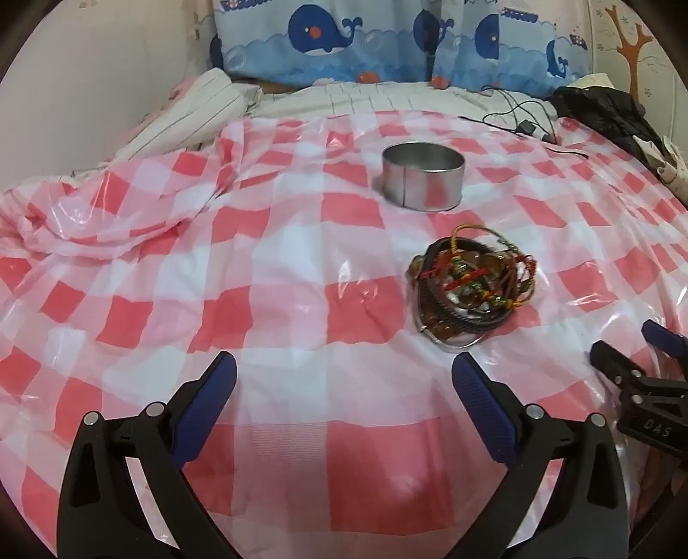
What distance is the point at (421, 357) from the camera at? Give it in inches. 5.5 in.
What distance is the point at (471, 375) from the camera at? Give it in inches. 3.6 in.
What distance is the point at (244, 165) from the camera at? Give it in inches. 15.2 in.
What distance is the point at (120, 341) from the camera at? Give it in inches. 6.4 in.
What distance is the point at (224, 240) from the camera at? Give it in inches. 8.7 in.
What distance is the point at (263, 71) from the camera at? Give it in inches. 27.2 in.
